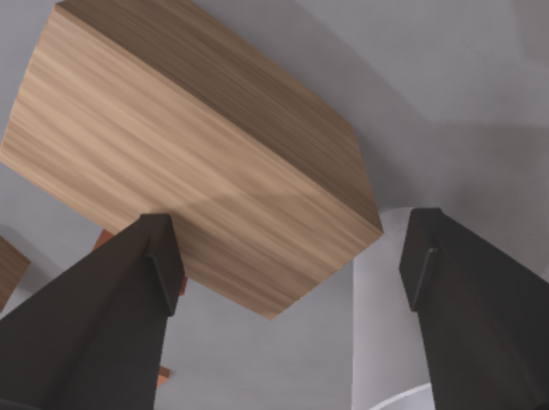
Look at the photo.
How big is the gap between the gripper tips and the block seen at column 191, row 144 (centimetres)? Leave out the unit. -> 3.4
